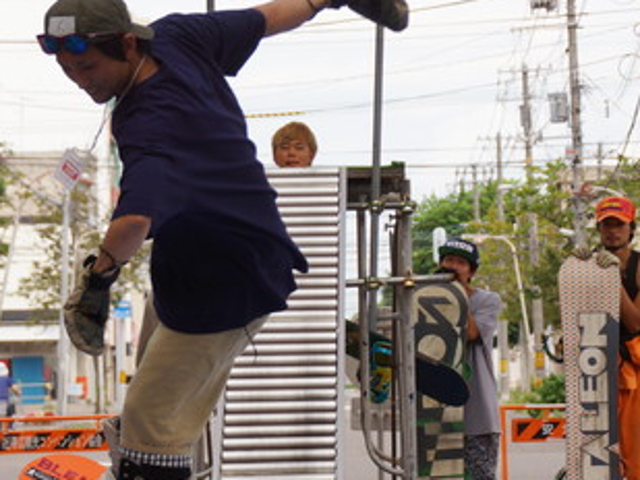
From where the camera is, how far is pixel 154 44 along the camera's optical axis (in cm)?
596

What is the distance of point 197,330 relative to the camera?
233 inches

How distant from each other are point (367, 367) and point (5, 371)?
161 ft

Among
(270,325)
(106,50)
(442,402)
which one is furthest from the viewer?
(442,402)

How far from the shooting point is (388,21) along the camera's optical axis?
6.81 meters

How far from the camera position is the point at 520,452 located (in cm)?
3248

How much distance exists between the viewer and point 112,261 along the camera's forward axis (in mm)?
5568

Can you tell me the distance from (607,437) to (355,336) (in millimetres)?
1720

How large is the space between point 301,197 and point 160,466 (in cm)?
422

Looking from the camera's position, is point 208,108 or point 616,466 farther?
point 616,466

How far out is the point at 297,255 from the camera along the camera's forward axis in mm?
6081

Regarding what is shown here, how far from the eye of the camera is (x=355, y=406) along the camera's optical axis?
12.0m

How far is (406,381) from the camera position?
28.4ft

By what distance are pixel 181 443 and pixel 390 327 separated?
3729mm

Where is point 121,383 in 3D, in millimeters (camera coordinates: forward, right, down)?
(61780, -6560, 4749)

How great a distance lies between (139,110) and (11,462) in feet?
88.5

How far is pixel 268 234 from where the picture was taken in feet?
19.4

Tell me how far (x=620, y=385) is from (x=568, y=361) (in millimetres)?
371

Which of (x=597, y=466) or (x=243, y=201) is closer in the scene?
(x=243, y=201)

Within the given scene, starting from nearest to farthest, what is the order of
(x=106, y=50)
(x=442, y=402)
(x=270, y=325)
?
(x=106, y=50), (x=270, y=325), (x=442, y=402)

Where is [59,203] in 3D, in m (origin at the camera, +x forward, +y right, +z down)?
(76.46, -10.66, -1.48)

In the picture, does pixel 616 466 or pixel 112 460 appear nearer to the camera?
pixel 112 460

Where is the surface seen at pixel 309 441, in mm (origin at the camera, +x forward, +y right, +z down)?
(8543, -47, 920)
